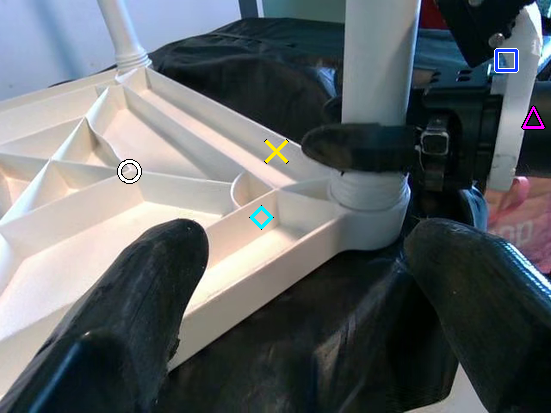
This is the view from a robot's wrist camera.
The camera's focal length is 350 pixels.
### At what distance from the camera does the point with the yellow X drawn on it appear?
around 30.0 cm

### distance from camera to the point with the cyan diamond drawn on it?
around 23.5 cm

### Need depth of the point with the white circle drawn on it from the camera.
around 27.3 cm

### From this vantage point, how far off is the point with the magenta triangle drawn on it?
around 15.9 cm

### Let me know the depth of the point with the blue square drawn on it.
around 14.9 cm

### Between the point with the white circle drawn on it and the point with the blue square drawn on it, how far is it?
around 25.5 cm

